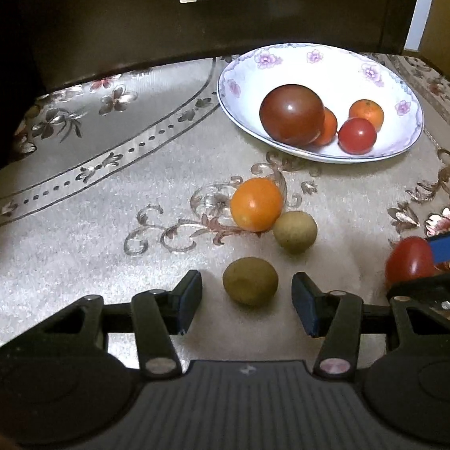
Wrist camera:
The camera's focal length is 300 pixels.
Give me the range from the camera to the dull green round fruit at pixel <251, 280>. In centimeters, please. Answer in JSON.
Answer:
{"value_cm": 14.6}
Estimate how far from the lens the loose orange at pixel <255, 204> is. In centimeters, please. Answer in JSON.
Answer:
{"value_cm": 17.0}
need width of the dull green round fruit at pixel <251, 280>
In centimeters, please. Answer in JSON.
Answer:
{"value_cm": 2.9}
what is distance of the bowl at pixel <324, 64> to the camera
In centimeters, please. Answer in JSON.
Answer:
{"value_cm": 28.3}
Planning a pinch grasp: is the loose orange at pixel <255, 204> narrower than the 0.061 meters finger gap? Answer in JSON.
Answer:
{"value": true}
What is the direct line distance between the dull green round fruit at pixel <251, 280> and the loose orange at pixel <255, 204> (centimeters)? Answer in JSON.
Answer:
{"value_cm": 4.5}
